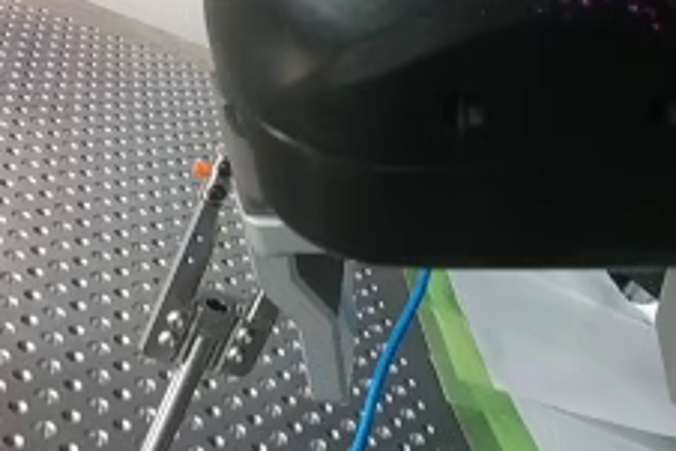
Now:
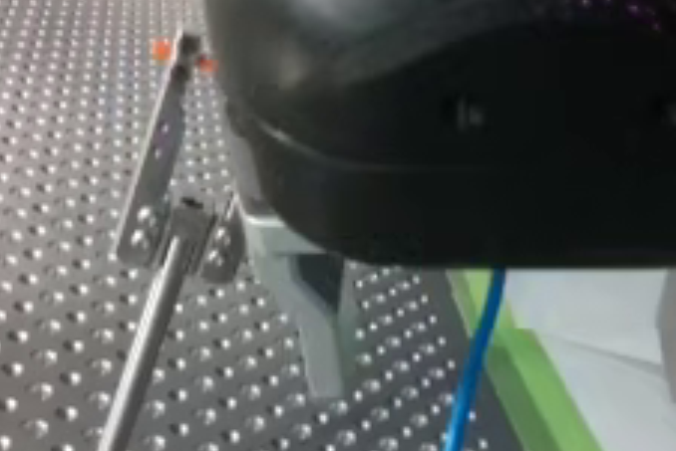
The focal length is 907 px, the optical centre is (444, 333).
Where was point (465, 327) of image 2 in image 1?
[443, 390]
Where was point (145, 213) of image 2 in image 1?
[173, 316]
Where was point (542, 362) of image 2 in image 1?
[517, 426]
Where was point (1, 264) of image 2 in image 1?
out of view
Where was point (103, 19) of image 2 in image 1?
[89, 68]
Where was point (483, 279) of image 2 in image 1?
[459, 341]
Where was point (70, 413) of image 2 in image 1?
out of view
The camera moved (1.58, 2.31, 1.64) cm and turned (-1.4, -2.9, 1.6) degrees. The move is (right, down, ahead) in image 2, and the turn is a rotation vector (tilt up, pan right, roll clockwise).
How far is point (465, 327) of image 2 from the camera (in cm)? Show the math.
Match in image 1: (443, 390)
Lens distortion: small
Corrected for the turn = (443, 390) rotated by (1.4, 2.9, -1.6) degrees = (490, 367)
Shift in y = 367 - 327 = 40 px
Pixels from centre = 367 - 333 = 34 px
Depth = (focal length · move down - pixels from centre · move ahead) / shift = (907 · 2.31 - 34 · 1.64) / 40 = (2095.17 - 55.76) / 40 = 2039.41 / 40 = 51.0 cm
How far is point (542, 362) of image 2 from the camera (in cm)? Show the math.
Match in image 1: (517, 426)
Lens distortion: small
Corrected for the turn = (517, 426) rotated by (1.4, 2.9, -1.6) degrees = (565, 401)
Shift in y = 401 - 362 = 39 px
Pixels from centre = 401 - 333 = 68 px
Depth = (focal length · move down - pixels from centre · move ahead) / shift = (907 · 2.31 - 68 · 1.64) / 39 = (2095.17 - 111.52) / 39 = 1983.65 / 39 = 50.9 cm
